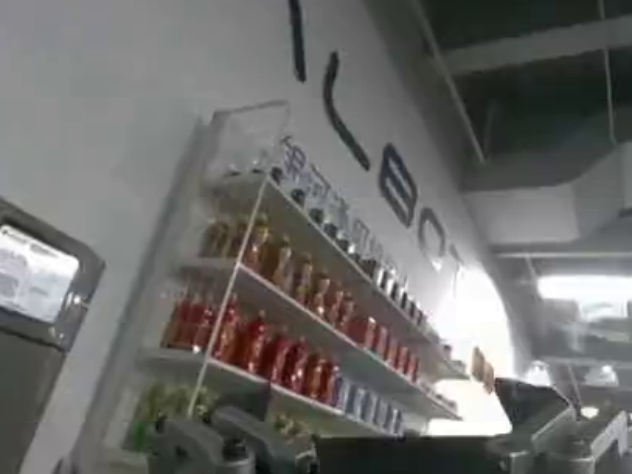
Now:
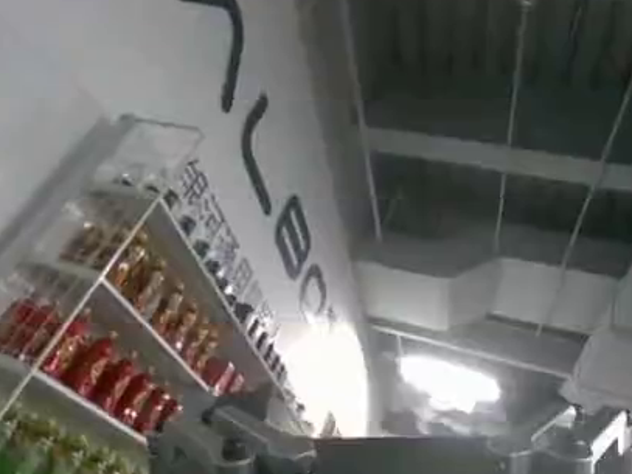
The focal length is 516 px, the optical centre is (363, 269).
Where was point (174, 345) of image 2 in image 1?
[317, 312]
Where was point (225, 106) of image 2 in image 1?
[301, 75]
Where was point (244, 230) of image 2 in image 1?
[350, 191]
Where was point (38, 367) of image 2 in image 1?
[209, 355]
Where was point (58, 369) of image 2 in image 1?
[225, 353]
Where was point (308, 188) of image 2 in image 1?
[400, 134]
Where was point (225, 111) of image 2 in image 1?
[302, 80]
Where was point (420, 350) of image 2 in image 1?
[553, 266]
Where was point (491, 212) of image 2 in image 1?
[599, 98]
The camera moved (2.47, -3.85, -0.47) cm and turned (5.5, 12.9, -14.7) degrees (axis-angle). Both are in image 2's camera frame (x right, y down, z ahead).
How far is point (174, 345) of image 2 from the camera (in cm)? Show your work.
Same point in image 1: (317, 312)
Lens distortion: small
With the camera's turn undone = (317, 312) rotated by (-5.5, -12.9, 14.7) degrees = (178, 336)
Parallax in y = 336 − 345 = -9 px, too small to triangulate
Estimated depth ≈ 203.5 cm
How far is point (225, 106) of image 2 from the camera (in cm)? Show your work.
Same point in image 1: (301, 75)
Lens distortion: small
With the camera's turn undone = (301, 75) rotated by (-5.5, -12.9, 14.7) degrees = (230, 98)
Parallax in y = 98 − 106 = -8 px, too small to triangulate
Estimated depth ≈ 258.7 cm
